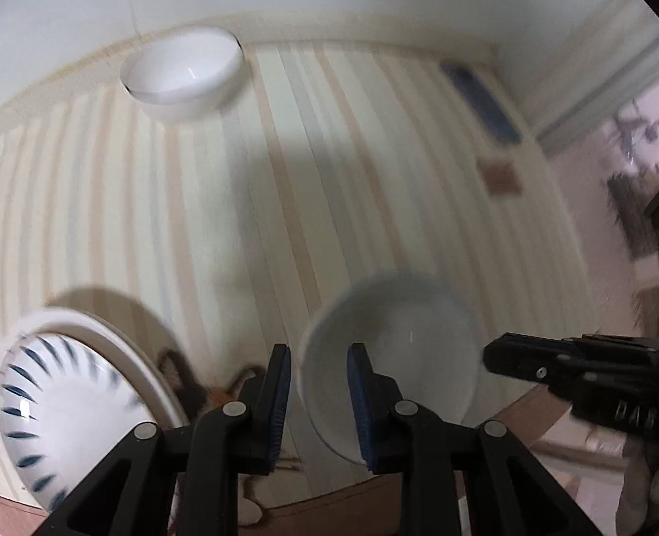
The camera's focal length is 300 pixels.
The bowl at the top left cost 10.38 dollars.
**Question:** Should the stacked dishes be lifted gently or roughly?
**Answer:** Gently

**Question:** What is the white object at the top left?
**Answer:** It is a white bowl.

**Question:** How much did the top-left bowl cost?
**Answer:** 10.38 dollars

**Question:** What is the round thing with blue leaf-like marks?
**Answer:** It is a white plate.

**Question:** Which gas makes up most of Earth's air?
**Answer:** Nitrogen

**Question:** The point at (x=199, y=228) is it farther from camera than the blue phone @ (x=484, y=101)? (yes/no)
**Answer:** No.

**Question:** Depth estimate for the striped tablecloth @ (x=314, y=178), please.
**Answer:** Roughly 26.2 centimeters.

